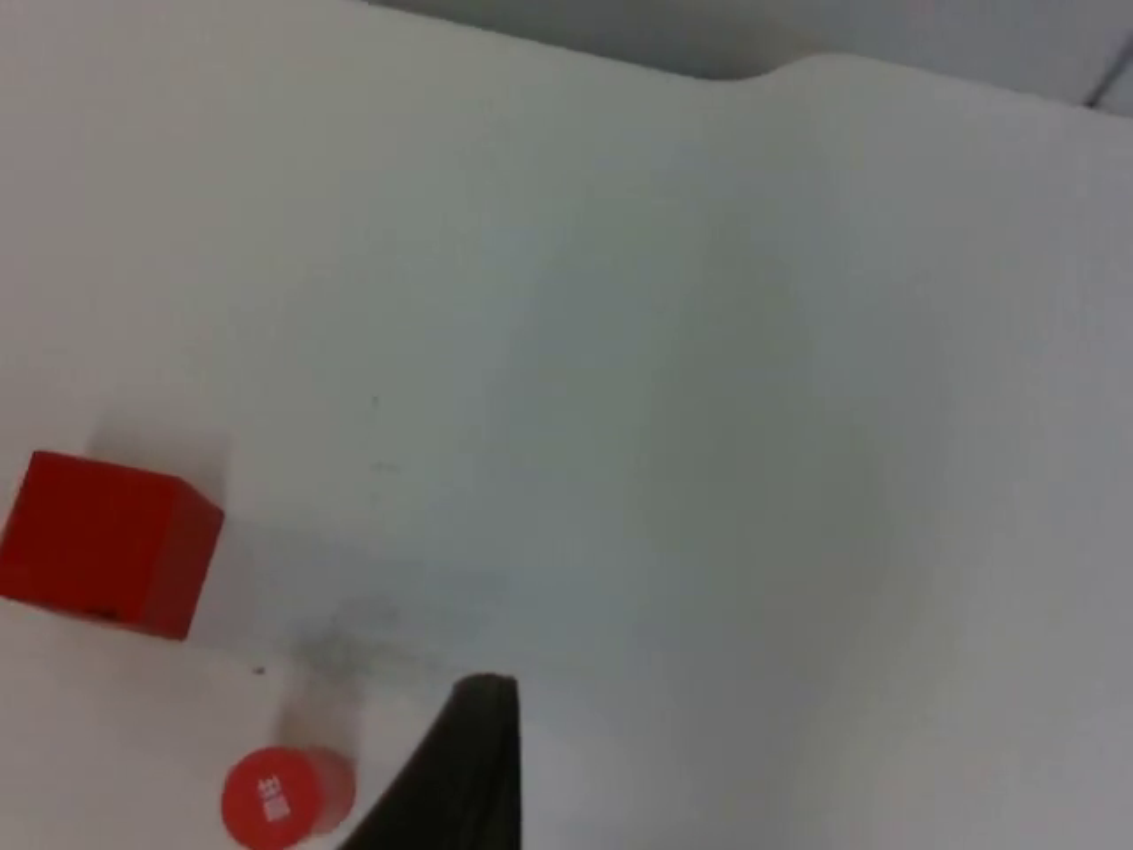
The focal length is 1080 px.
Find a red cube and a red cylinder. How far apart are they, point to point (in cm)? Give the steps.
Red cube: at (107, 540), depth: about 34.4 cm
Red cylinder: at (282, 797), depth: about 31.0 cm
Difference in the image plane: about 9.6 cm
Depth difference = 34.4 - 31.0 = 3.4 cm
Distance = sqrt(difference in the image plane^2 + depth difference^2) = sqrt(9.6^2 + 3.4^2) = 10.2 cm
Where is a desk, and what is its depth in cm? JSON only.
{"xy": [709, 355], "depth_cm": 42.6}
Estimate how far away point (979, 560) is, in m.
0.401
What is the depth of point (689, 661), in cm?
38.6
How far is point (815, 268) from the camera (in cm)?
43.9
